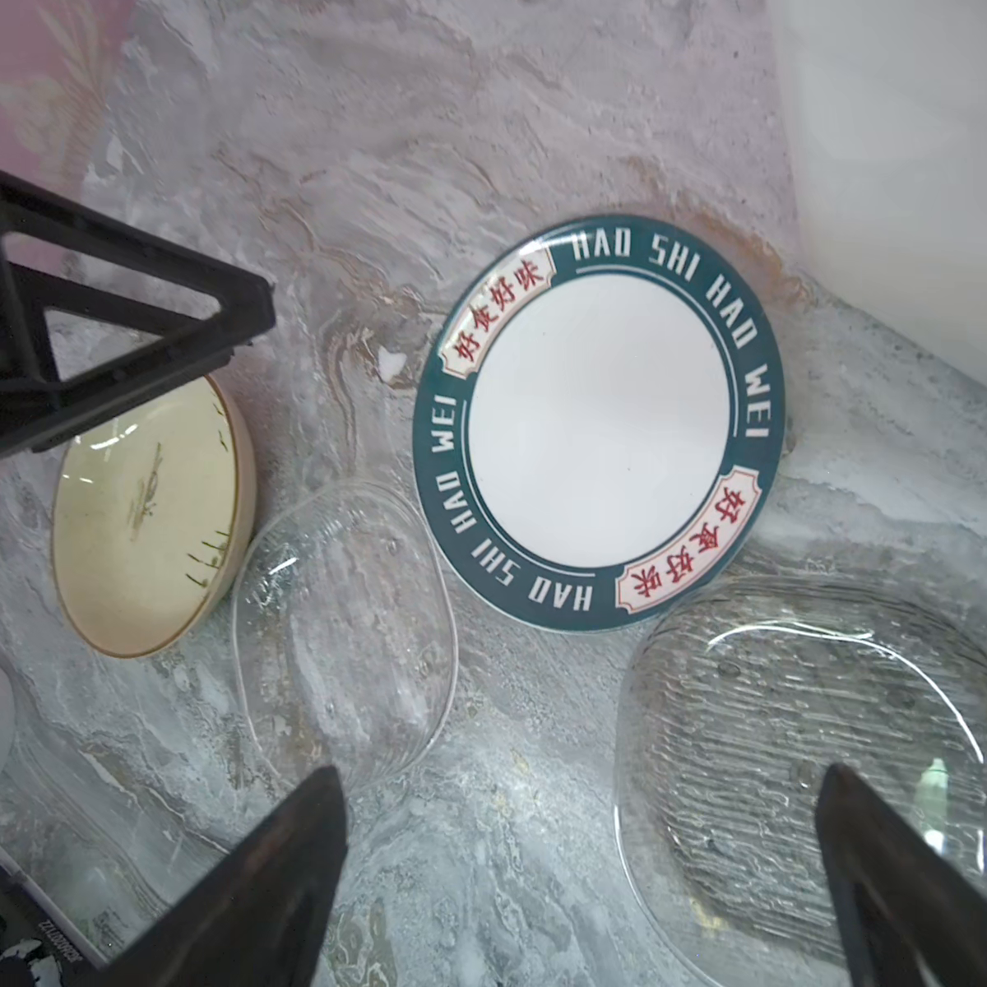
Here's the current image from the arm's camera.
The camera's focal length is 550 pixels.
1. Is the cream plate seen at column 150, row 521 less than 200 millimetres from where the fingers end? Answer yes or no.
no
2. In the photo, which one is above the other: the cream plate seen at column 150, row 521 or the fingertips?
the cream plate seen at column 150, row 521
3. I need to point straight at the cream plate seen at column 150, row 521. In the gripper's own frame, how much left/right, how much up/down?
291 millimetres to the left, 102 millimetres down
